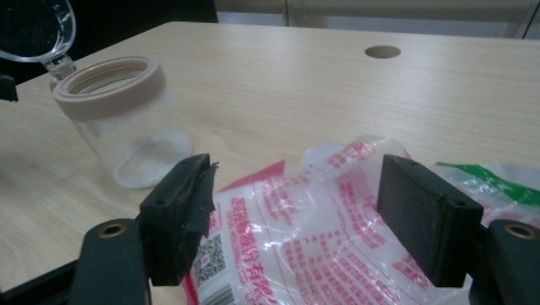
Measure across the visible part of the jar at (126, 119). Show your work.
Actual size ~ 7.5 cm
Edge pixels: (89, 145), (168, 92)
Size in the image = sqrt((168 - 89)**2 + (145 - 92)**2) = 95 px
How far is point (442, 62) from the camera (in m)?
0.355
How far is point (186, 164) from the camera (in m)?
0.091
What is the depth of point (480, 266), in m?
0.064
